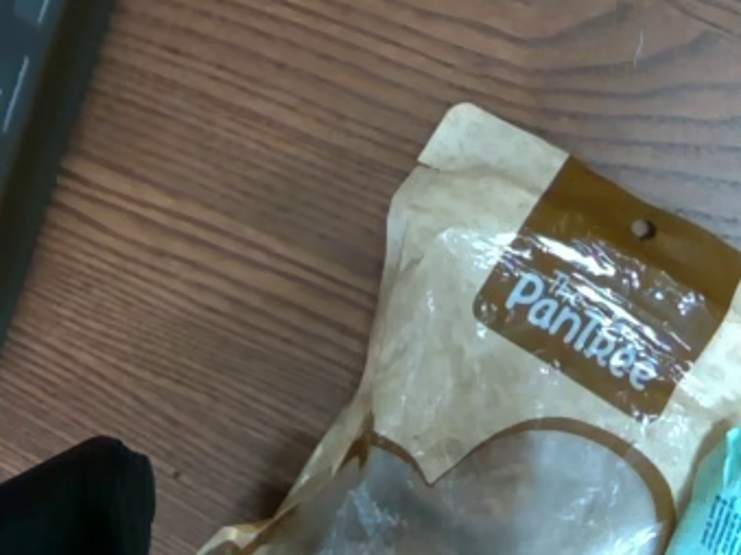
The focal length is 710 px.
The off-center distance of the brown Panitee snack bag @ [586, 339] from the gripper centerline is 3 centimetres to the right.
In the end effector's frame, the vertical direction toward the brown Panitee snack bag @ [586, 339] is down.
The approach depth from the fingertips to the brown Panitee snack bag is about 12 centimetres.
